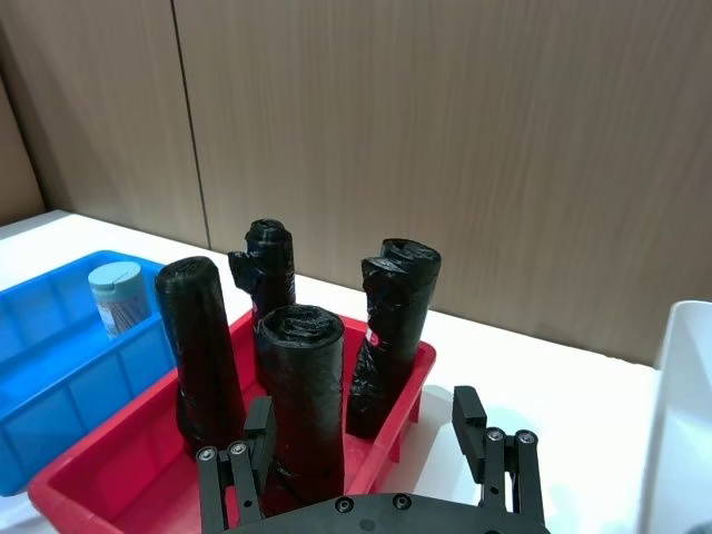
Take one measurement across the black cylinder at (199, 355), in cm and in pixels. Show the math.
Real size ≈ 3.7 cm
Endpoints: (176, 360), (232, 349)
Size in the image = sqrt((232 - 176)^2 + (360 - 349)^2) = 57 px
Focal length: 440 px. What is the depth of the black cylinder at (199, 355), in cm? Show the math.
Depth = focal length * real size / size in the image = 440 * 3.7 / 57 = 28.6 cm
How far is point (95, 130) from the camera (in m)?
0.703
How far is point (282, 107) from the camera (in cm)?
53.5
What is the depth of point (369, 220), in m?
0.545
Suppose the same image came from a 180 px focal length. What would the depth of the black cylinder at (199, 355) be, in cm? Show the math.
Depth = focal length * real size / size in the image = 180 * 3.7 / 57 = 11.7 cm
